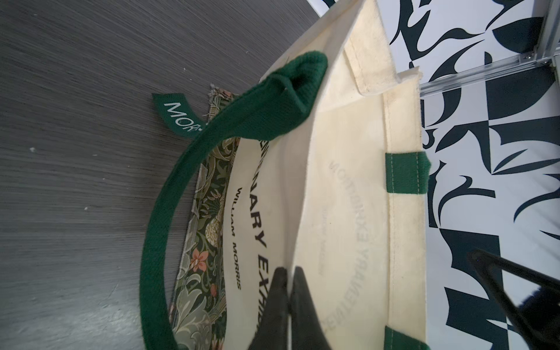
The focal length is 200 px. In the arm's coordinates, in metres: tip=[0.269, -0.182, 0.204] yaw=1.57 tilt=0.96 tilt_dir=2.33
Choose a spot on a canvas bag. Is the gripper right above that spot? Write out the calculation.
Canvas bag: at (323, 210)
Going straight down, the gripper lands at: (260, 273)
Gap right in the picture ~ 0.125 m
Gap up in the picture ~ 0.025 m
Picture right, in the arm's axes = (cos(yaw), sin(yaw)) = (cos(1.57), sin(1.57)) = (0.001, 1.000)
Picture up, in the arm's axes = (-sin(yaw), cos(yaw)) = (-1.000, 0.001)
Move = gap right * picture right + gap up * picture up = 0.125 * (0.001, 1.000) + 0.025 * (-1.000, 0.001) = (-0.025, 0.125) m
New position = tip + move = (0.269, -0.182) + (-0.025, 0.125) = (0.244, -0.057) m
Distance to move = sqrt((-0.025)**2 + 0.125**2) = 0.127 m
Lined up (within 0.02 m)? 0.127 >= 0.02, so no
